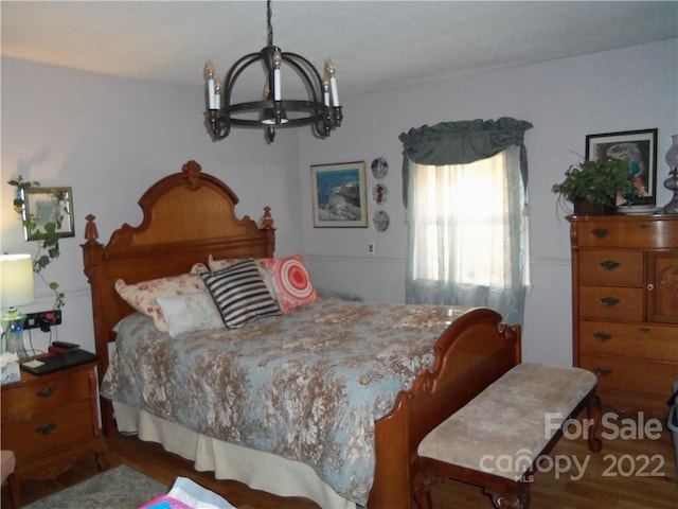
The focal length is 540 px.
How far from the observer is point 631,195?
3.59m

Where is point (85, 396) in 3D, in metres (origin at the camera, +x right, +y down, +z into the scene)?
(-1.43, 0.80, 3.04)

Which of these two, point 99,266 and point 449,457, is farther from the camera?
point 99,266

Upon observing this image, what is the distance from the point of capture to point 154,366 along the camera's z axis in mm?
3100

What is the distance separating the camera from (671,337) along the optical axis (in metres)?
3.20

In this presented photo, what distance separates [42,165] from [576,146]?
3.56 m

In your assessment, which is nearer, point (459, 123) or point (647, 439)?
point (647, 439)

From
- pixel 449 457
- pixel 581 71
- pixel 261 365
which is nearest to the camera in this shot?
pixel 449 457

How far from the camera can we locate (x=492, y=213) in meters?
4.13

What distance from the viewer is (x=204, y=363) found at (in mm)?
2838

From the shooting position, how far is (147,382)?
10.3ft

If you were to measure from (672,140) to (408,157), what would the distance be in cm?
187

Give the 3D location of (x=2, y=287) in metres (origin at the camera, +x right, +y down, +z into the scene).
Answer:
(-1.73, 0.17, 2.76)

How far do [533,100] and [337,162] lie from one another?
1.80 metres

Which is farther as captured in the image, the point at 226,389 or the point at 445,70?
the point at 445,70

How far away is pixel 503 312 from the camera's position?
410cm

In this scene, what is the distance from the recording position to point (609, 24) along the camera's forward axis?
3092 mm

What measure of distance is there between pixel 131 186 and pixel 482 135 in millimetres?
2603

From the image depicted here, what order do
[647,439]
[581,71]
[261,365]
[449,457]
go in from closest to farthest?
[449,457] → [261,365] → [647,439] → [581,71]

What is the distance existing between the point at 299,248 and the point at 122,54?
8.29 feet

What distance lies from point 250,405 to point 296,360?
0.32 meters

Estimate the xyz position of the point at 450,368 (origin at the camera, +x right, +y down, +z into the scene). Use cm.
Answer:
(53, 54, 257)

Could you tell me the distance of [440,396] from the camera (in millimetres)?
2500
